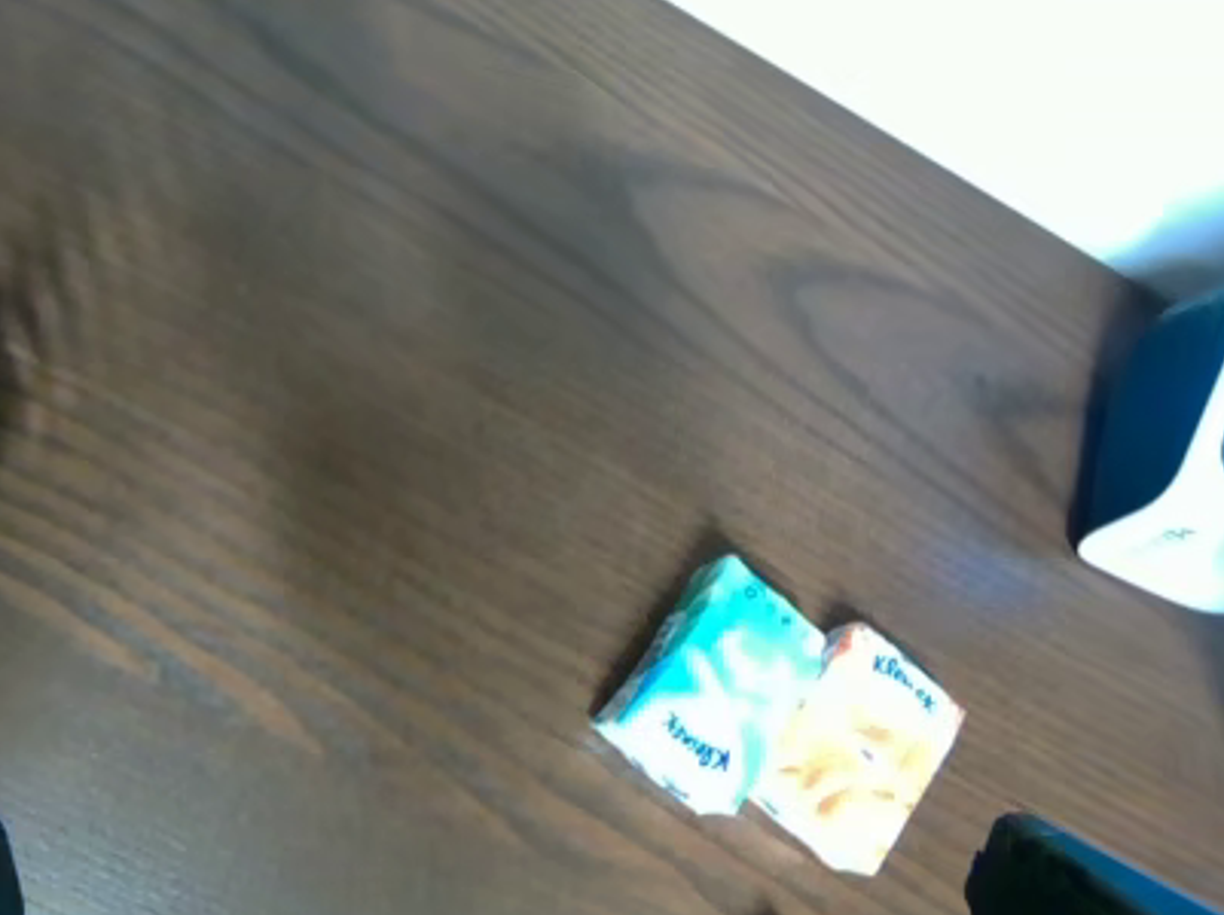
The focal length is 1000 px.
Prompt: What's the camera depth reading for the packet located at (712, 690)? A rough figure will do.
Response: The estimated depth of the packet located at (712, 690) from the camera is 330 millimetres.

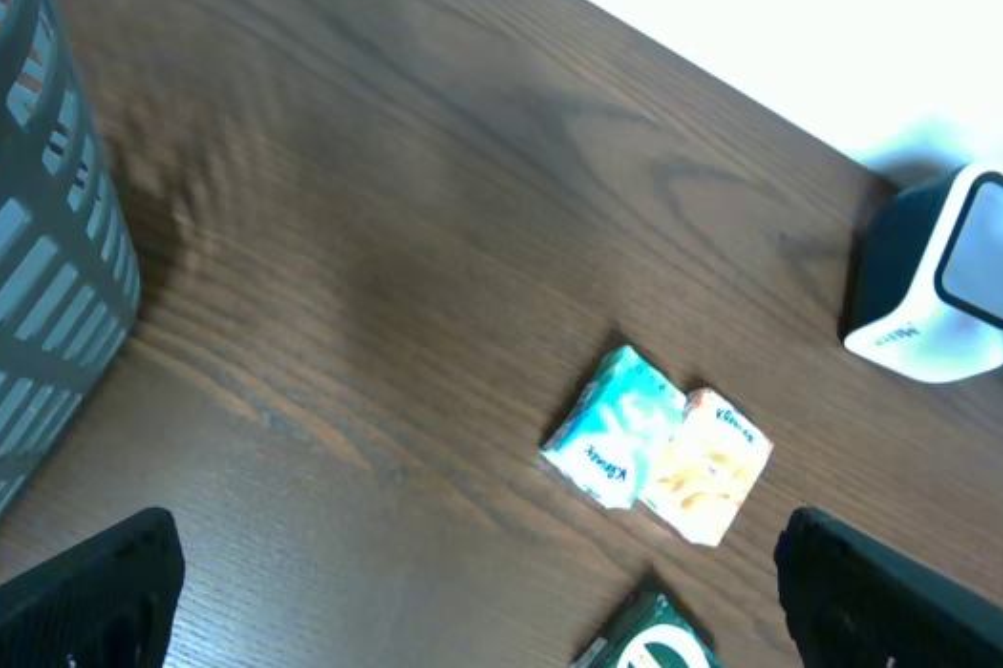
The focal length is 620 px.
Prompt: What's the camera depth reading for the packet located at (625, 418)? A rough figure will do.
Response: The estimated depth of the packet located at (625, 418) from the camera is 333 millimetres.

